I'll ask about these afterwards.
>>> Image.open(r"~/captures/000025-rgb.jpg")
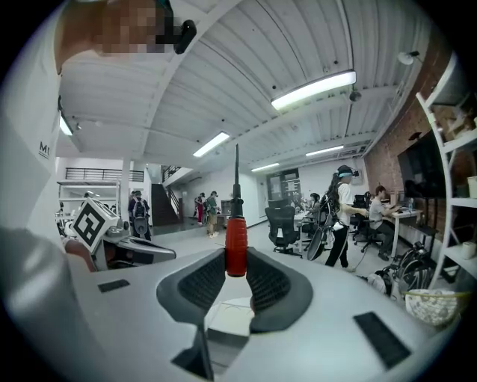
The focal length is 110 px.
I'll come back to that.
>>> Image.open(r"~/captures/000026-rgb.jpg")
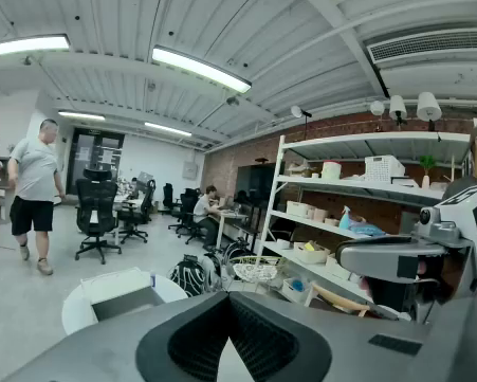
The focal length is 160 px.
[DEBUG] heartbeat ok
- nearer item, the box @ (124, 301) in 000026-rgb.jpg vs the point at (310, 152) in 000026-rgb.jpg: The box @ (124, 301) in 000026-rgb.jpg.
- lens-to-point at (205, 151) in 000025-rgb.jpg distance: 2.53 m.
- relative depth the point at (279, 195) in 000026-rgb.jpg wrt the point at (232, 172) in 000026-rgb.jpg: -2.03 m.
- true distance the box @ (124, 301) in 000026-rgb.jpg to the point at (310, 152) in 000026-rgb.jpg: 2.27 m.
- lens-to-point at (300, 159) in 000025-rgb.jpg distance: 4.10 m.
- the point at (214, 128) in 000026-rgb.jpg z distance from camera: 4.43 m.
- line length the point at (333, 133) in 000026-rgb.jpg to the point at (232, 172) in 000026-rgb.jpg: 2.58 m.
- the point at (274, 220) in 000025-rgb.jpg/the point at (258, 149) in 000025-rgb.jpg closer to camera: The point at (274, 220) in 000025-rgb.jpg.
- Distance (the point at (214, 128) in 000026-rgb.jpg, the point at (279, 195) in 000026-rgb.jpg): 3.18 m.
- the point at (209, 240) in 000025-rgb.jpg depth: 3.34 m.
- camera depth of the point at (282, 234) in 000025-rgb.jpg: 1.75 m.
